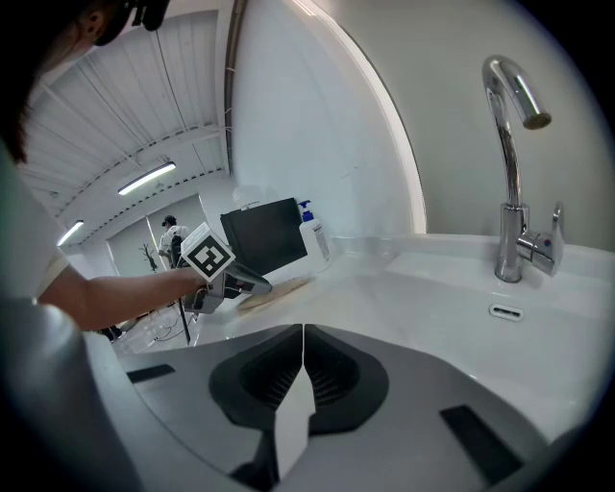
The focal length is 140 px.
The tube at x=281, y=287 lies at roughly 0.355 m from the camera.
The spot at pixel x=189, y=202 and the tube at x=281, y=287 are 4.015 m apart.
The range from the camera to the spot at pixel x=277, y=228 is 0.734 m.
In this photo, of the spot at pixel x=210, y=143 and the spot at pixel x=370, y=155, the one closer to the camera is the spot at pixel x=370, y=155.
